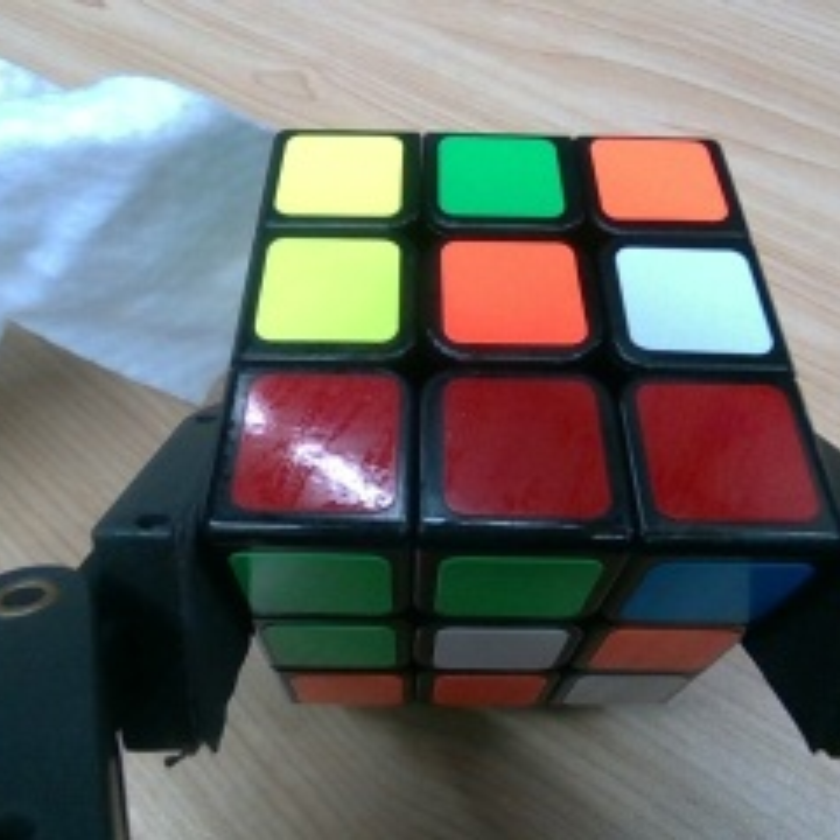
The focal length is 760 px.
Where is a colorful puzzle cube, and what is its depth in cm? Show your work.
Position in the image: (519, 505)
Opposite edges: (229, 420), (806, 420)
Size in pixels = 806 - 229 = 577 px
Actual size ≈ 5.5 cm
Depth = focal length * actual size / size in pixels = 760 * 5.5 / 577 = 7.2 cm
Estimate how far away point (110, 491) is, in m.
0.14
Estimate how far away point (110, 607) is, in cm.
6.8
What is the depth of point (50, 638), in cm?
6.0
